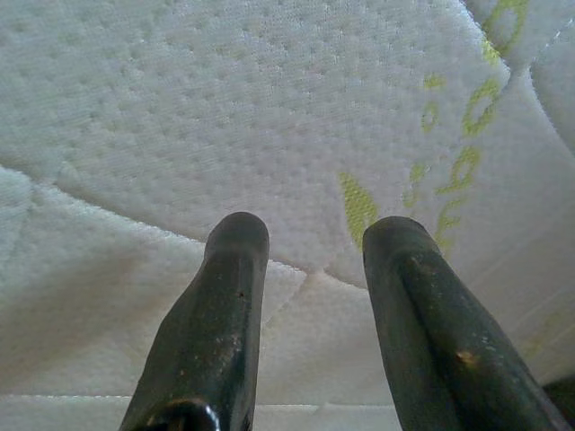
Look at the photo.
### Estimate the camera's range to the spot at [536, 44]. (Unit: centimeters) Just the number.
12.9

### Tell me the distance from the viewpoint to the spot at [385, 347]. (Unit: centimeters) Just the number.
8.1

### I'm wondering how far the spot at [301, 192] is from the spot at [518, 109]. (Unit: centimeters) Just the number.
9.3

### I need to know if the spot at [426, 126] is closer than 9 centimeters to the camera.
No.

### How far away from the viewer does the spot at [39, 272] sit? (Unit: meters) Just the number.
0.113

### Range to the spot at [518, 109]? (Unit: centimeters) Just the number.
14.4

